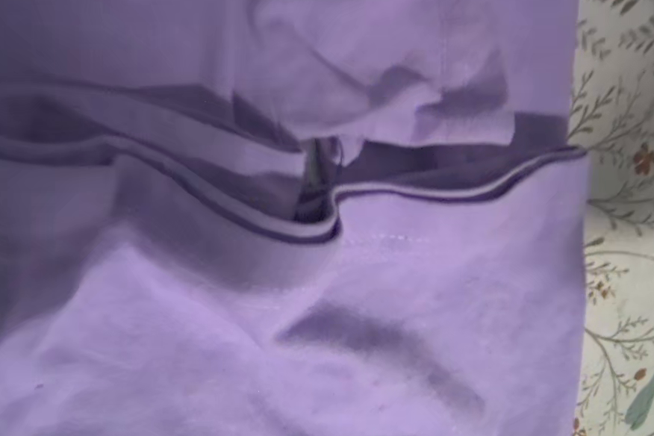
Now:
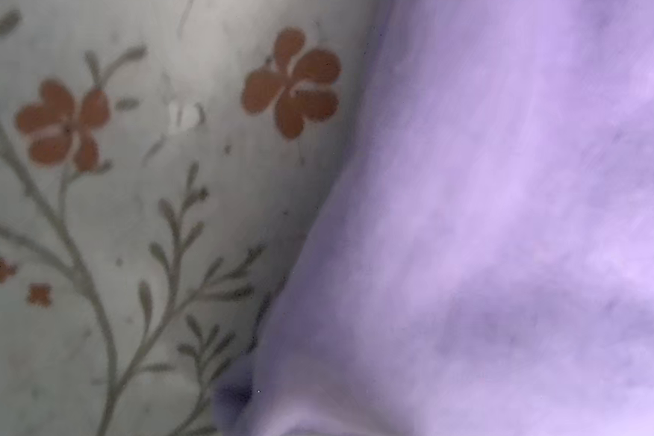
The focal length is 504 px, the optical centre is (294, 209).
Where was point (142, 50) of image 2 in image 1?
out of view
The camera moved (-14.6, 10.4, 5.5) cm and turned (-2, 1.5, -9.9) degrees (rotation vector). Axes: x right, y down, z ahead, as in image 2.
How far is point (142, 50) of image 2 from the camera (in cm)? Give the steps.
Match in image 1: out of view, so can't triangulate
Depth ≈ 7.5 cm
